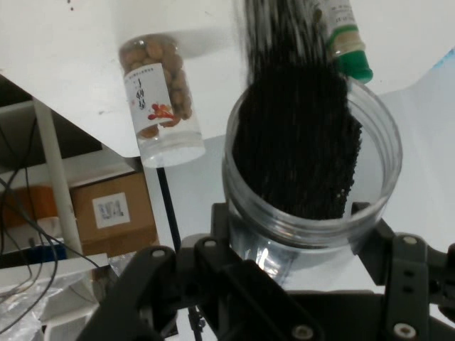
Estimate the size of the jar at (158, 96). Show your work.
Real span ≈ 12.9 cm
Edges: (143, 35), (175, 164)
Apparent span = √((175 − 143)² + (164 − 35)²) = 133 px
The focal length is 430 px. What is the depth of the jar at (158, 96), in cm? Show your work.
Distance from the camera = focal length × real span ÷ apparent span = 430 × 12.9 ÷ 133 = 41.7 cm
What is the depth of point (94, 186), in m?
1.349
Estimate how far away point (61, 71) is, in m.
0.441
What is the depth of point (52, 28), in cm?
36.6
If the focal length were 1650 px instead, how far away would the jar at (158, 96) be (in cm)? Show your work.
Distance from the camera = focal length × real span ÷ apparent span = 1650 × 12.9 ÷ 133 = 160.0 cm
